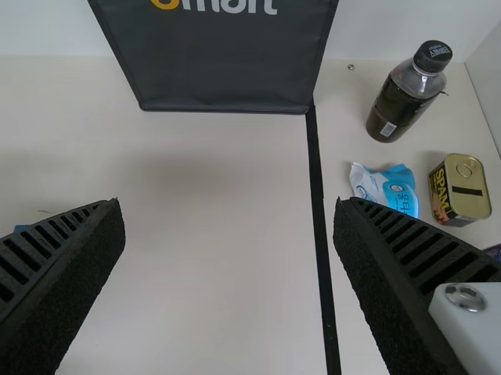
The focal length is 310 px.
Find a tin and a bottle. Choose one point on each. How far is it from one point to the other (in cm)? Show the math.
Tin: at (463, 190), depth ≈ 44.3 cm
Bottle: at (399, 102), depth ≈ 44.3 cm
Difference across the image ≈ 15.7 cm
Depth difference = 44.3 - 44.3 = 0.0 cm
Distance = sqrt(difference across the image^2 + depth difference^2) = sqrt(15.7^2 + 0.0^2) = 15.7 cm
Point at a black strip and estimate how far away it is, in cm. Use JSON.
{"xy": [320, 211], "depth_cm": 47.0}
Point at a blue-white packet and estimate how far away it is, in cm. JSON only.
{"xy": [388, 188], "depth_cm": 42.9}
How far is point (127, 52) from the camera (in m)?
0.427
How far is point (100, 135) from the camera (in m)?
0.520
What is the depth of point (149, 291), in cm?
41.3
